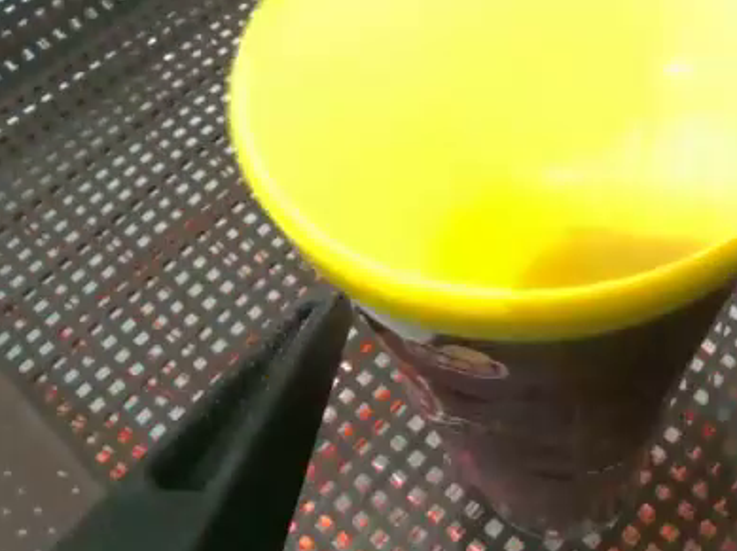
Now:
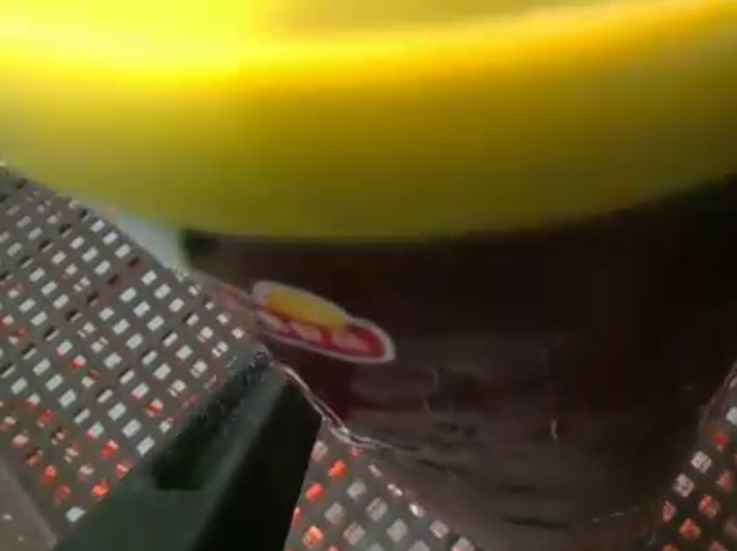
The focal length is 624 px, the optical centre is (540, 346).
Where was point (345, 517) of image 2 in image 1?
[370, 485]
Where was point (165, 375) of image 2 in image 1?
[207, 366]
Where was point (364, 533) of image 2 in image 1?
[387, 499]
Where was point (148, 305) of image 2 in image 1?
[187, 303]
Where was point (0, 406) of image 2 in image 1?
[55, 395]
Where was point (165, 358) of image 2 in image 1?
[206, 351]
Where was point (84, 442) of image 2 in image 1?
[136, 426]
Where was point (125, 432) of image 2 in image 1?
[173, 417]
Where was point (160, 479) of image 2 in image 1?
on the gripper
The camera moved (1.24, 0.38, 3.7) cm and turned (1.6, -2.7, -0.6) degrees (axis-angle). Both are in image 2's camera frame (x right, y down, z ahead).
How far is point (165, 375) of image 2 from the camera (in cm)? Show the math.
In image 1: (207, 366)
Lens distortion: small
Without the rotation = (207, 366) rotated by (-1.6, 2.7, 0.6) degrees = (243, 380)
Parallax in x = 243 − 165 = 78 px
Pixels from centre = 243 − 540 = -297 px
Depth = (focal length × move right − pixels from centre × move ahead) ÷ parallax = (624 × 1.24 − (-297) × 3.7) ÷ 78 = (773.76 − (-1098.9)) ÷ 78 = 1872.66 ÷ 78 = 24.0 cm
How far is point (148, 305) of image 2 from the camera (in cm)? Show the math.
In image 1: (187, 303)
Lens distortion: small
Without the rotation = (187, 303) rotated by (-1.6, 2.7, 0.6) degrees = (226, 318)
Parallax in x = 226 − 148 = 78 px
Pixels from centre = 226 − 540 = -314 px
Depth = (focal length × move right − pixels from centre × move ahead) ÷ parallax = (624 × 1.24 − (-314) × 3.7) ÷ 78 = (773.76 − (-1161.8)) ÷ 78 = 1935.56 ÷ 78 = 24.8 cm
